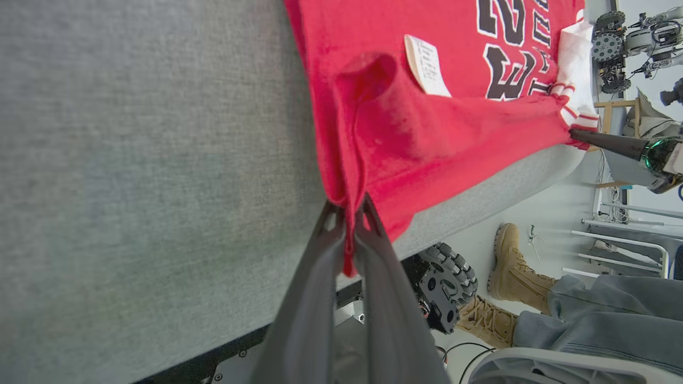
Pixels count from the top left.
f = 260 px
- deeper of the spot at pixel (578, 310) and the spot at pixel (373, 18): the spot at pixel (578, 310)
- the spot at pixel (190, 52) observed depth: 8.1cm
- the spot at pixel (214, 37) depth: 8.4cm
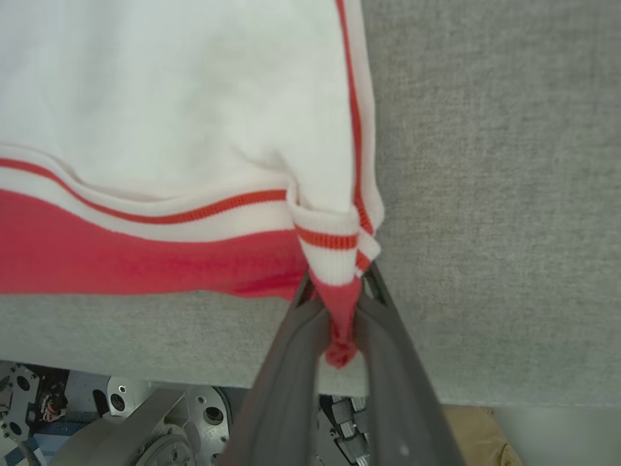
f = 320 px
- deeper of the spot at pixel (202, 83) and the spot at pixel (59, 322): the spot at pixel (59, 322)
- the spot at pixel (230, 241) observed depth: 9.8cm
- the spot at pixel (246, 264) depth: 10.4cm
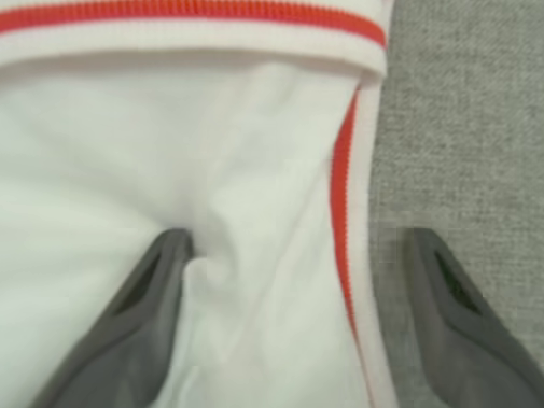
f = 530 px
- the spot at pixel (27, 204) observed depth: 9.2cm
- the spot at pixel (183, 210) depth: 9.4cm
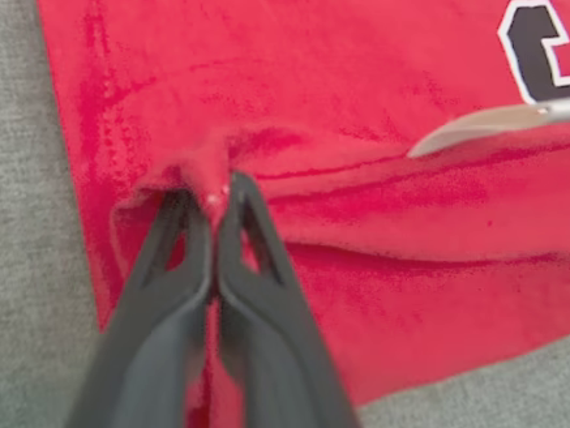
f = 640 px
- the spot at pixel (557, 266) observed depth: 19.5cm
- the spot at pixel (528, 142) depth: 19.6cm
